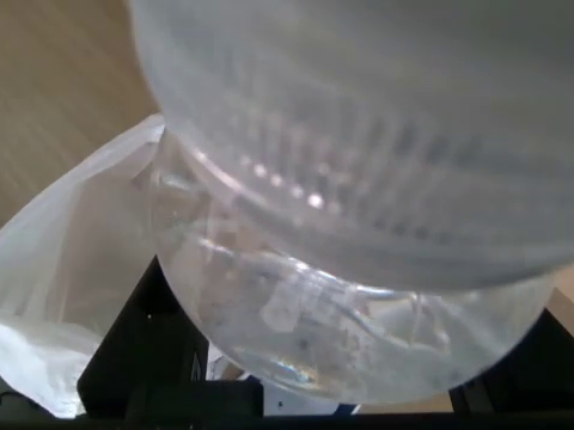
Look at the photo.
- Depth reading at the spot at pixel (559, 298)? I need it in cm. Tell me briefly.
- About 42.6 cm.
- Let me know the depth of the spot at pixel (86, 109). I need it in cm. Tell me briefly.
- About 44.8 cm from the camera.
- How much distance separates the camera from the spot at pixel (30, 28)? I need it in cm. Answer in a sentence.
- It's 47.9 cm away.
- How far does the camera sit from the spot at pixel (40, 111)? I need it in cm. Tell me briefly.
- Estimated at 43.2 cm.
